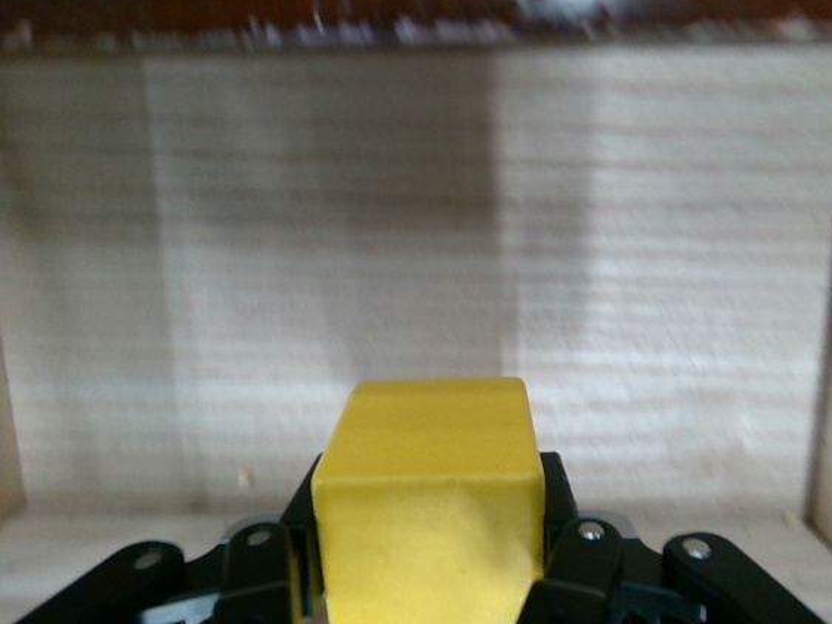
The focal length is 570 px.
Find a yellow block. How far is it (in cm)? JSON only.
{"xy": [429, 484], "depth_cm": 11.6}
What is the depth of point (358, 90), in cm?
18.7
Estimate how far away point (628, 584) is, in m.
0.10
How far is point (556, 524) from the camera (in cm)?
12.0
